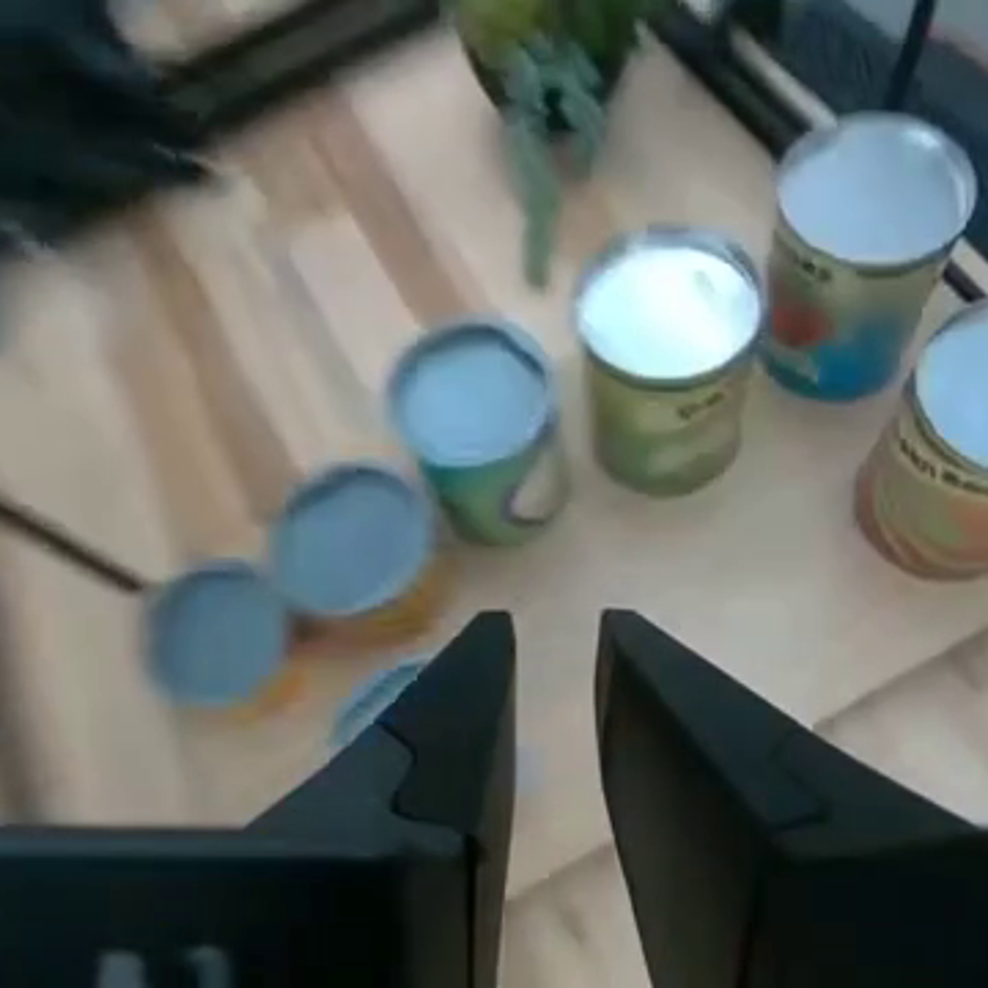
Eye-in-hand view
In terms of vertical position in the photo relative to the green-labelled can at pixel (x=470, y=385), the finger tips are further down.
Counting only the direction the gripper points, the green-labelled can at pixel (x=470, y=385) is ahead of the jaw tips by 24.5 cm.
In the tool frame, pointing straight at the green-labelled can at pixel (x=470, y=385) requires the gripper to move down.
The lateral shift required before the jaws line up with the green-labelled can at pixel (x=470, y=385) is 1.2 cm left.
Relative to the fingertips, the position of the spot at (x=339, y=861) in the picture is lower.
